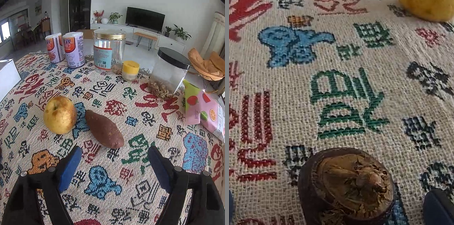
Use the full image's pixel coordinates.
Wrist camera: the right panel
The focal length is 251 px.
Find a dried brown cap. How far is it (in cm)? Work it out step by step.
Pixel: (346, 191)
Edge pixels: (300, 204), (392, 180)
Size in the image = sqrt((392 - 300)^2 + (204 - 180)^2) = 95 px
Actual size ≈ 3.8 cm
Distance = focal length * actual size / size in the image = 251 * 3.8 / 95 = 10.0 cm
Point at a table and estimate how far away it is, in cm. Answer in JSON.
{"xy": [410, 81], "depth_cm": 16.2}
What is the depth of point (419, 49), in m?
0.18
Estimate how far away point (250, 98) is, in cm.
15.3
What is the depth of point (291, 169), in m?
0.12
